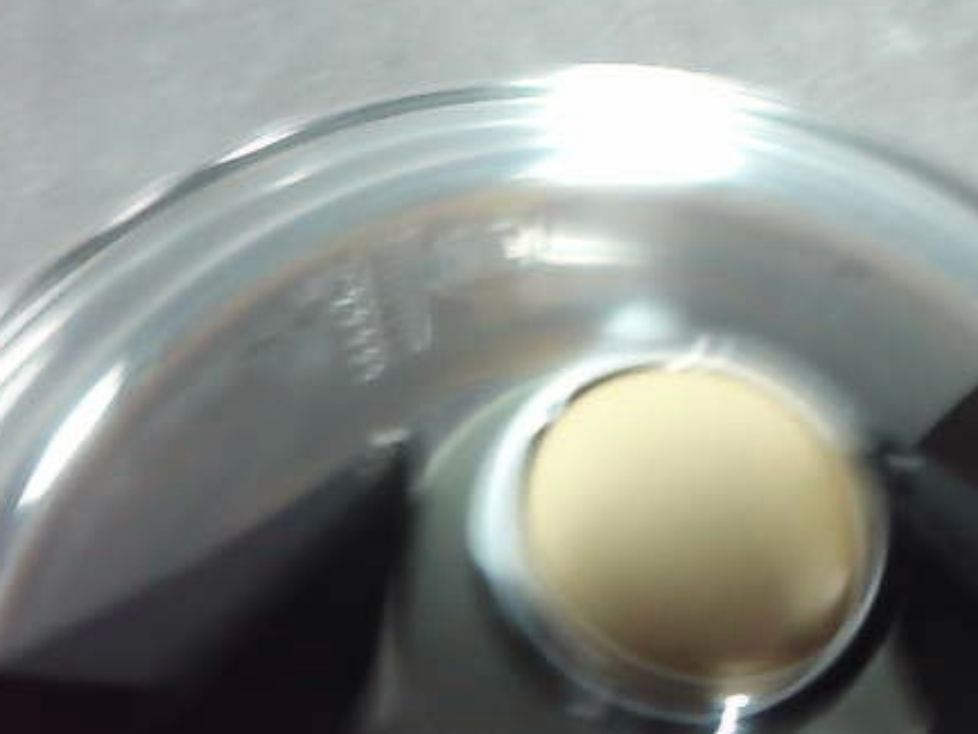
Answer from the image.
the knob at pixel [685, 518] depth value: 113 millimetres
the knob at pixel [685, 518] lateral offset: 6 millimetres to the right
